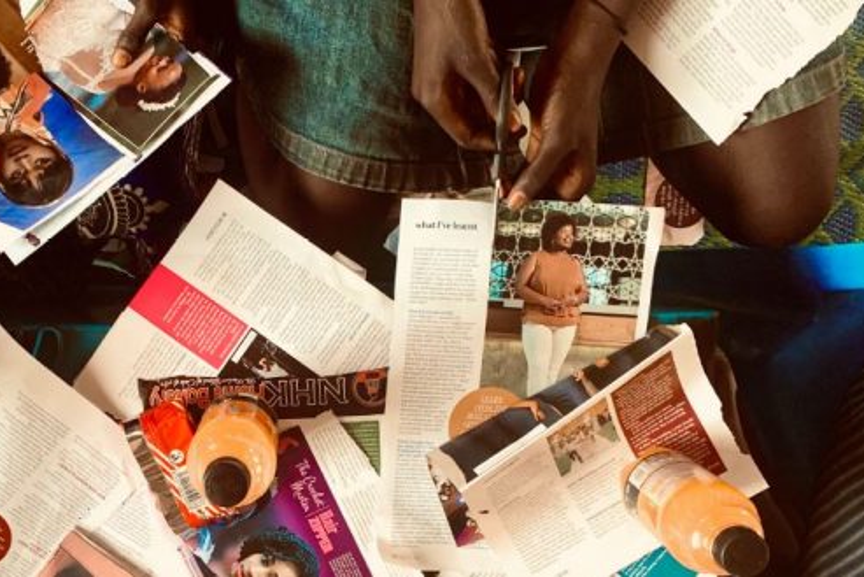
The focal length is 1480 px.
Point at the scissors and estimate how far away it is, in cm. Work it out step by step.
Location: (507, 109)
Opposite edges: (496, 206), (517, 48)
Size in the image = sqrt((517 - 496)^2 + (206 - 48)^2) = 159 px
True size: about 10.5 cm
Depth = focal length * true size / size in the image = 1480 * 10.5 / 159 = 97.7 cm
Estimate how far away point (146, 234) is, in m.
1.17
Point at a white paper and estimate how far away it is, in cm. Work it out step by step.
Location: (432, 372)
Opposite edges: (414, 565), (446, 200)
Size in the image = sqrt((446 - 414)^2 + (565 - 200)^2) = 366 px
True size: about 26.8 cm
Depth = focal length * true size / size in the image = 1480 * 26.8 / 366 = 108.4 cm
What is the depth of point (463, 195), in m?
1.06
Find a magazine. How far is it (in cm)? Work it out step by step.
Location: (247, 320)
Opposite edges: (114, 323), (388, 320)
Size in the image = sqrt((388 - 114)^2 + (323 - 320)^2) = 274 px
True size: about 20.4 cm
Depth = focal length * true size / size in the image = 1480 * 20.4 / 274 = 110.2 cm
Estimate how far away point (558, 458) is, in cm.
105.7
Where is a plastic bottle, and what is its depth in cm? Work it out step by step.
Location: (233, 451)
Opposite edges: (221, 505), (246, 395)
Size in the image = sqrt((246 - 221)^2 + (505 - 395)^2) = 113 px
True size: about 7.8 cm
Depth = focal length * true size / size in the image = 1480 * 7.8 / 113 = 102.2 cm
